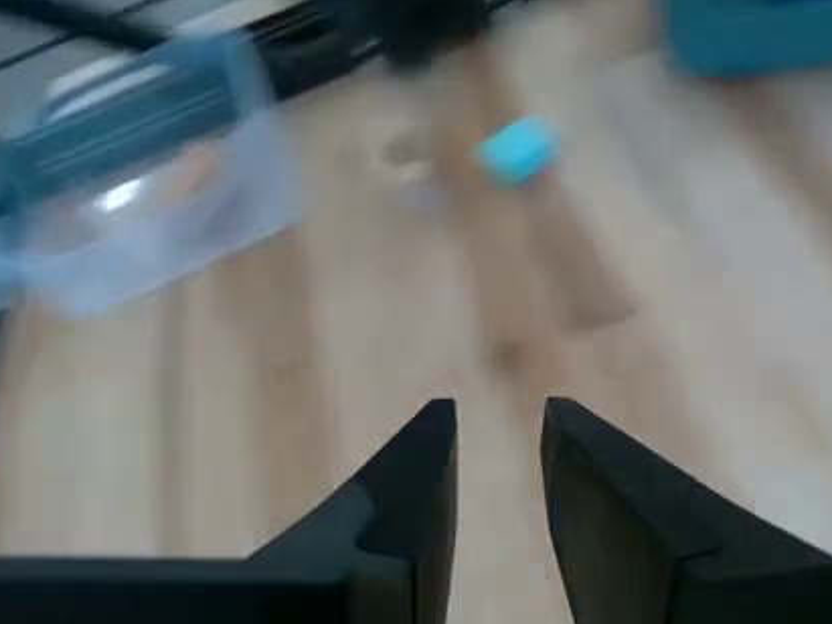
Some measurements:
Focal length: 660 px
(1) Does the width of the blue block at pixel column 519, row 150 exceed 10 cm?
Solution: No
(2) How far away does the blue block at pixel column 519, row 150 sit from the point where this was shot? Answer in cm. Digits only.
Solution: 38.8
